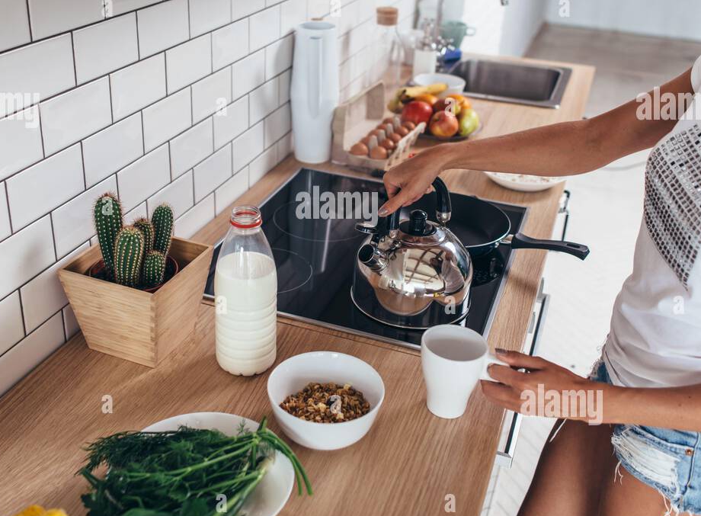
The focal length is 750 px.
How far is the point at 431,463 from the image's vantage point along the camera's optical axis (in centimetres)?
106

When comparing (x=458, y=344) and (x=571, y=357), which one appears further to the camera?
(x=571, y=357)

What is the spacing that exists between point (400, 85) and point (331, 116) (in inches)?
28.0

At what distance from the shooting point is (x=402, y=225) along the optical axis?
136 centimetres

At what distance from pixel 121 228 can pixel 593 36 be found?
7.05 metres

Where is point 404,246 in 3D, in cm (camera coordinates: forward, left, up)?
(134, -10, 2)

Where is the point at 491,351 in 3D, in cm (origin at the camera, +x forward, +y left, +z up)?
(125, -23, -15)

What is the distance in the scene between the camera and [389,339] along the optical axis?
1.30 metres

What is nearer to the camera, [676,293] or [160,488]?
[160,488]

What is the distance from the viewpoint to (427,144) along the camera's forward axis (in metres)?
2.16

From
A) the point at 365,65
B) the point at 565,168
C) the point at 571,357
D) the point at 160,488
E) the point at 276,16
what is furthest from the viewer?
the point at 571,357

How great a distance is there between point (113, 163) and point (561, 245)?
875 millimetres

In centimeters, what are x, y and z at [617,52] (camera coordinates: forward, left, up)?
(685, -242, 187)

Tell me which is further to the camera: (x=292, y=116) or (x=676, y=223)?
(x=292, y=116)

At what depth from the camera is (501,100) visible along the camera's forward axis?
2526 mm

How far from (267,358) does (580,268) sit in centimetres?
257

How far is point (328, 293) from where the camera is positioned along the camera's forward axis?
4.69 feet

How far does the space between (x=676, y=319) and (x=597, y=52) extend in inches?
247

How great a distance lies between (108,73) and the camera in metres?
1.17

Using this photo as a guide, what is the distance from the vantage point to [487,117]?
238cm

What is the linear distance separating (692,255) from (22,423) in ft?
3.16

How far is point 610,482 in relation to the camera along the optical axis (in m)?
1.20

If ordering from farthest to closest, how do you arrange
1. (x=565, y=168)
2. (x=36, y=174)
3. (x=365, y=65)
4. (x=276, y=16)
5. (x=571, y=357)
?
(x=571, y=357), (x=365, y=65), (x=276, y=16), (x=565, y=168), (x=36, y=174)
